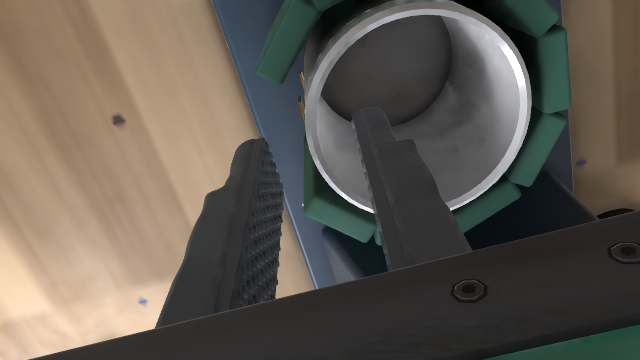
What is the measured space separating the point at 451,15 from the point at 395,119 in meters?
0.11

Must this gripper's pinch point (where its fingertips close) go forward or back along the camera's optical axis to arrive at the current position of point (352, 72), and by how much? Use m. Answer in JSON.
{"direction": "forward", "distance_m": 0.078}

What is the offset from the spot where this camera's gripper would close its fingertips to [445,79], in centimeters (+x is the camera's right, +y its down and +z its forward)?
(6.7, -4.3, 8.1)

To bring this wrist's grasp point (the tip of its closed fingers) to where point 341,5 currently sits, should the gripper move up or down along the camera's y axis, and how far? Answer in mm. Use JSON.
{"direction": "up", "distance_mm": 64}

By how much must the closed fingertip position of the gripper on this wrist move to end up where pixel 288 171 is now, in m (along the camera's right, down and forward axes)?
(-0.017, 0.005, 0.106)

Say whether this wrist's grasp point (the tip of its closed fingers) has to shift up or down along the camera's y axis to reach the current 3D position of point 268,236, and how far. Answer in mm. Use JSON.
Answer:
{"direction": "down", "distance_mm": 25}

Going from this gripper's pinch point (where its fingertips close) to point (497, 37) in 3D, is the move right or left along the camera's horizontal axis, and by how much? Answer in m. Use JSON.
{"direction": "right", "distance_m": 0.060}

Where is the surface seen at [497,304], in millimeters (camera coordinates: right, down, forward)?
(22, 16, 64)

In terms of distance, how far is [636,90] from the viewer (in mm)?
299

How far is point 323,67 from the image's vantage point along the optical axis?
170 mm

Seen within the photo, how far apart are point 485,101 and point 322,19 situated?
8.0 centimetres

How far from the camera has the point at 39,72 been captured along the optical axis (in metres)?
0.28

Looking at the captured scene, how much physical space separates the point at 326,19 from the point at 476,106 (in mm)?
75

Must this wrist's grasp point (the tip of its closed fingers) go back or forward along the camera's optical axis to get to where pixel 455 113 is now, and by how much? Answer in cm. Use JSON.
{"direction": "forward", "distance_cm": 5.6}

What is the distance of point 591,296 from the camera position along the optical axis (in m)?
0.06

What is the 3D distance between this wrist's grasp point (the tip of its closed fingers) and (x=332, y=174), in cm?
1.0

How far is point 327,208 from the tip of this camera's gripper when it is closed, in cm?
2.9

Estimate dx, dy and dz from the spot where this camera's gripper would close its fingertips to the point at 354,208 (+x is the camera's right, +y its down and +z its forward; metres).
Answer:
(0.016, 0.021, 0.024)

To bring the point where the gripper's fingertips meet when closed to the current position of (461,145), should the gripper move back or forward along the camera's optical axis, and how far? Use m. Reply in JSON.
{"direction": "forward", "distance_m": 0.035}

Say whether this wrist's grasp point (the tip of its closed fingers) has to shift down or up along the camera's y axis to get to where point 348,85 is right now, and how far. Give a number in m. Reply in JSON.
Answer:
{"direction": "up", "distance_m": 0.040}
